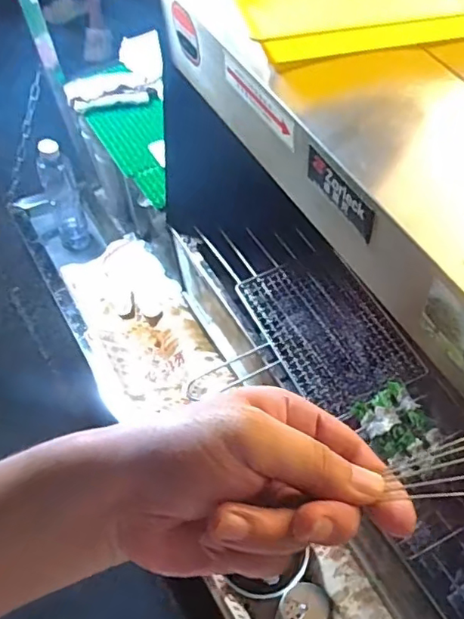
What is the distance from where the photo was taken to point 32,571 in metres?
0.248

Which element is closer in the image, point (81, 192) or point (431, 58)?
point (431, 58)

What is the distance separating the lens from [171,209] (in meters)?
0.943

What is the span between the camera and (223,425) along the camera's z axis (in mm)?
212

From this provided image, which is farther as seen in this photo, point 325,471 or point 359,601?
point 359,601

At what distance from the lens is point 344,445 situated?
0.245 meters

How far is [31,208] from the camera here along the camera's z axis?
1.246 m

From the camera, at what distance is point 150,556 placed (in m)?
0.229

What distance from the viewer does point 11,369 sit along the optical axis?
1772mm

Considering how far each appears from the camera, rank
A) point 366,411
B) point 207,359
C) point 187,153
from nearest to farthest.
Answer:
point 366,411 < point 187,153 < point 207,359

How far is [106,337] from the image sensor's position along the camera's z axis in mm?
1058

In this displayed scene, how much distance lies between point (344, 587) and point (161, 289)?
64.6 cm

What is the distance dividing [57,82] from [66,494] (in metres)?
1.079

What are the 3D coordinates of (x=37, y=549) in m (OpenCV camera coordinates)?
(-0.083, 0.104, 0.240)

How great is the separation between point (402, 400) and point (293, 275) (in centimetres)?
27.9

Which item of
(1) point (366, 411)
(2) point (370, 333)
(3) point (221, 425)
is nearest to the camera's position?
(3) point (221, 425)

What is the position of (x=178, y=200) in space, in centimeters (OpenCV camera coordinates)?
(-8.0, -16.7, 93.6)

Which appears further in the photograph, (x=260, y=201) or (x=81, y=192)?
(x=81, y=192)

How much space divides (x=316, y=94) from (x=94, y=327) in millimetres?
666

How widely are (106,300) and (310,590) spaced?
69.0 centimetres

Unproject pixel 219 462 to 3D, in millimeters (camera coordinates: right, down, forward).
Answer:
(-4, 59, 207)

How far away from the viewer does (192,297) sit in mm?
1080

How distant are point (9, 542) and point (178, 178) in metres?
0.742
